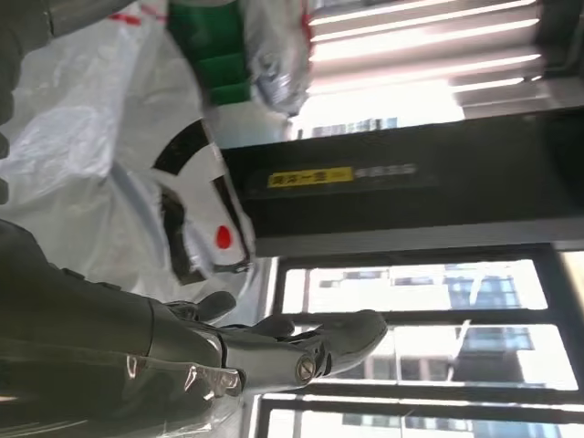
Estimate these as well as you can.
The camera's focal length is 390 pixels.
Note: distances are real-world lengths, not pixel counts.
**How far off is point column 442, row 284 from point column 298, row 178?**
3.03 m

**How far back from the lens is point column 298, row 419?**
2.89 m

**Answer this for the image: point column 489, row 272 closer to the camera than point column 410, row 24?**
yes

